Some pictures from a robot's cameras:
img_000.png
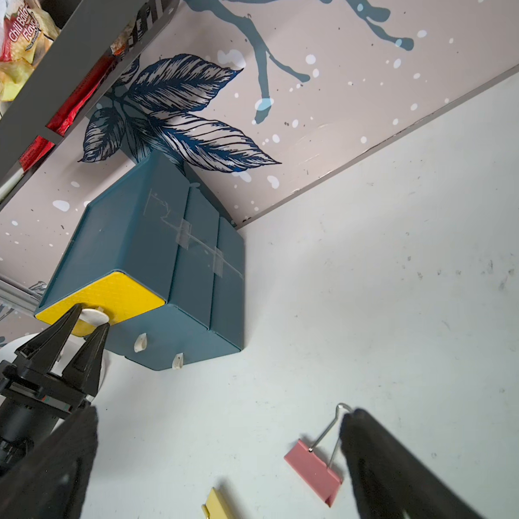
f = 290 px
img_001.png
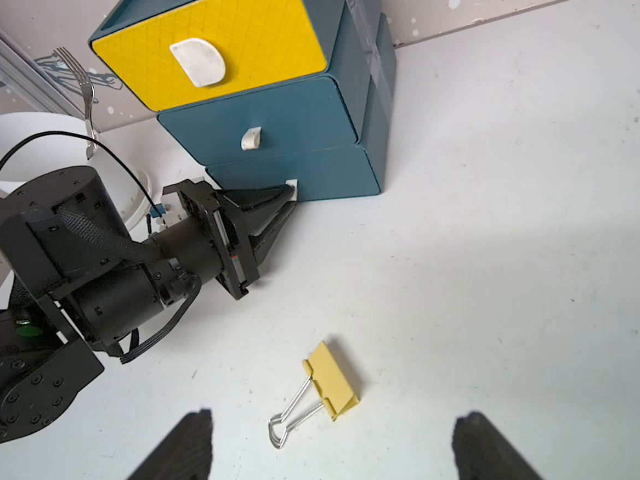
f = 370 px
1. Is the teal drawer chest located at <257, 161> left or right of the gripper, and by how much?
7.7 centimetres to the left or so.
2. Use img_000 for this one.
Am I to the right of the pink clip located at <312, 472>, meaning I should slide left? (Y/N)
N
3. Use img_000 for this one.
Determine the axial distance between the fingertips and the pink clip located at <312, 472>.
Approx. 11.1 centimetres.
